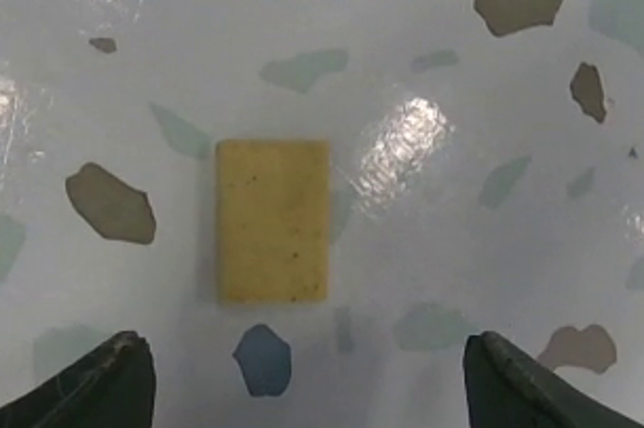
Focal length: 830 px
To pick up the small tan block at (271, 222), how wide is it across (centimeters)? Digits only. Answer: 2
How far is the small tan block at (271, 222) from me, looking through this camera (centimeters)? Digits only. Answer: 16
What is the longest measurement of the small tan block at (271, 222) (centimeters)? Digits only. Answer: 3
